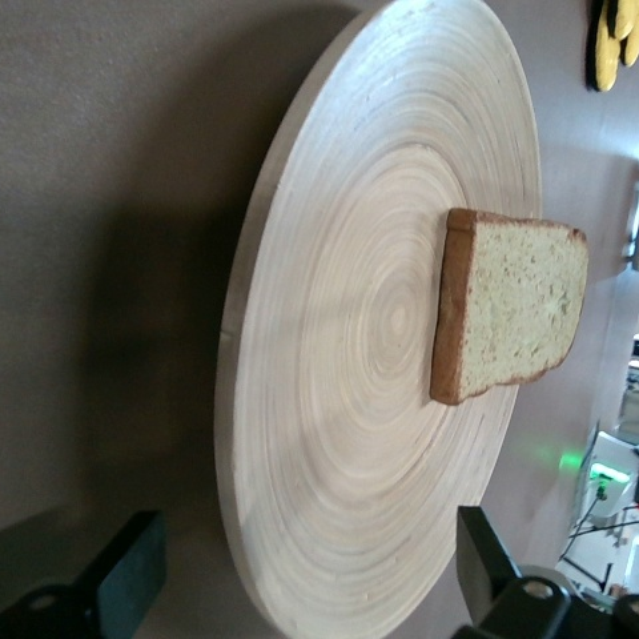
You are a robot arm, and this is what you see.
From the wrist camera, does the bread near (x=514, y=273) show up left or right of the gripper?
(A) right (B) left
A
Report the depth value at the bread near (x=514, y=273).
(A) 31.9 centimetres (B) 134.4 centimetres (C) 65.5 centimetres (D) 15.6 centimetres
A
Quick one: in the hand's frame, is the bread near (x=514, y=273) up or down from the tool line, and how far?
(A) down 8.0 centimetres (B) up 8.0 centimetres
B
